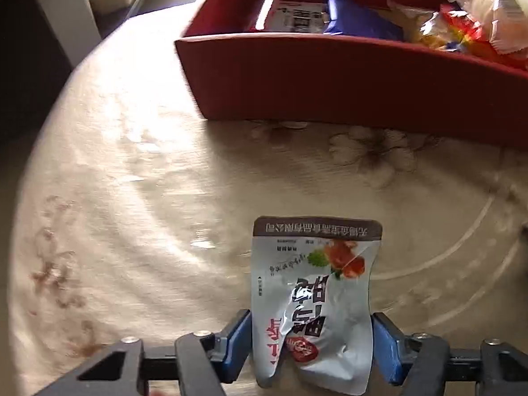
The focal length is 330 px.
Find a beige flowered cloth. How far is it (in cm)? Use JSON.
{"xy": [140, 203], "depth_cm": 18.5}
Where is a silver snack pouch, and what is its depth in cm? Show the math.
Location: (311, 267)
Edge pixels: (306, 380), (318, 217)
Apparent span = √((318 − 306)² + (380 − 217)²) = 163 px
Real span ≈ 7.4 cm
Depth = focal length × real span ÷ apparent span = 330 × 7.4 ÷ 163 = 15.0 cm
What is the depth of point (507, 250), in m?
0.178
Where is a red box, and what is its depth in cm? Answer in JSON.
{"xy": [239, 74], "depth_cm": 16.7}
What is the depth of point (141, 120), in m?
0.209
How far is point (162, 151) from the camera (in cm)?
19.9
